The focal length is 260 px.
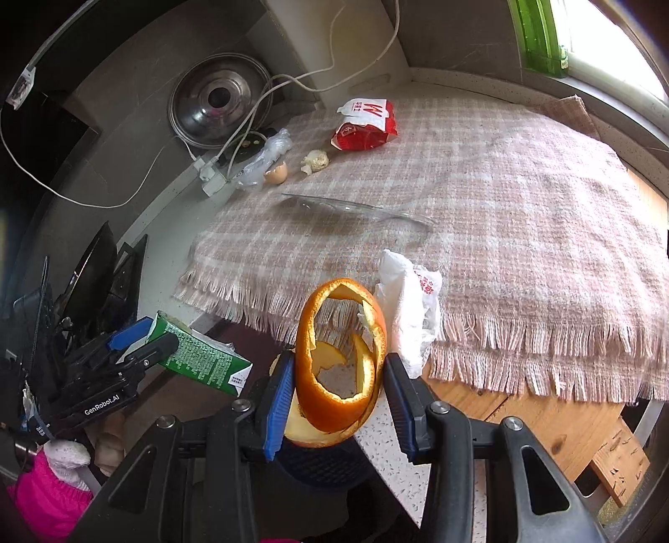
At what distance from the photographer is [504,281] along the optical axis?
163 mm

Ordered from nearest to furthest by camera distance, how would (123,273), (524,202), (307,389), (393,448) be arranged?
1. (307,389)
2. (393,448)
3. (524,202)
4. (123,273)

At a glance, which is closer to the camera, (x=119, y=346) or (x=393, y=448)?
(x=393, y=448)

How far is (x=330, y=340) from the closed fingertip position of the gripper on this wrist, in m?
0.09

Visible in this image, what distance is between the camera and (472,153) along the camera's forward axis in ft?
0.87

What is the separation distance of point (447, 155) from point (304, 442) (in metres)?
0.35

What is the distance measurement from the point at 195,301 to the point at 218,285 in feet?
0.16

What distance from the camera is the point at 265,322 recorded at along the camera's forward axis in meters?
0.29

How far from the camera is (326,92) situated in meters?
0.46

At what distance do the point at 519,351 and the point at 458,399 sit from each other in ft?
0.18

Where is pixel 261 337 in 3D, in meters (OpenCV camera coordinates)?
(-0.085, 0.054, 0.281)

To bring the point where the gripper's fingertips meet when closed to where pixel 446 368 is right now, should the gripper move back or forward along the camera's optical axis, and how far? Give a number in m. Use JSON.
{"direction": "forward", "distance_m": 0.029}

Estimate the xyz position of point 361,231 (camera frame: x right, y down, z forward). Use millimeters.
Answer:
(25, -60, 258)

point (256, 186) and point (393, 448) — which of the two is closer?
point (393, 448)

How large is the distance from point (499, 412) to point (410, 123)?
0.43 metres

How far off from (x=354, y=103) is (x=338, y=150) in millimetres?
89

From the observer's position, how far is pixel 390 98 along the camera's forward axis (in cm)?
46.4

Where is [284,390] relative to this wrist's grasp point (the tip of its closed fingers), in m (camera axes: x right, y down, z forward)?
(-0.021, 0.001, -0.039)

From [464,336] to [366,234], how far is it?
0.446 feet

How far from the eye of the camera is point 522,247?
0.17 m

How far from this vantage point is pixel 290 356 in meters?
0.11

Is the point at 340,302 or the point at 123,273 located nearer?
the point at 340,302

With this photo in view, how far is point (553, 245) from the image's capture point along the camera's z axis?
6.27 inches

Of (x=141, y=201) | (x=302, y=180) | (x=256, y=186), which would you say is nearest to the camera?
(x=302, y=180)

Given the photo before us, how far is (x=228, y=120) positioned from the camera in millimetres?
553

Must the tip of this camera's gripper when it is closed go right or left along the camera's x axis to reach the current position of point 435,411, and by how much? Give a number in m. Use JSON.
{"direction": "right", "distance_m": 0.030}

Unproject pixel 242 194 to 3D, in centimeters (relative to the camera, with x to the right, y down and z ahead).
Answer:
(-17.0, -17.2, 41.8)
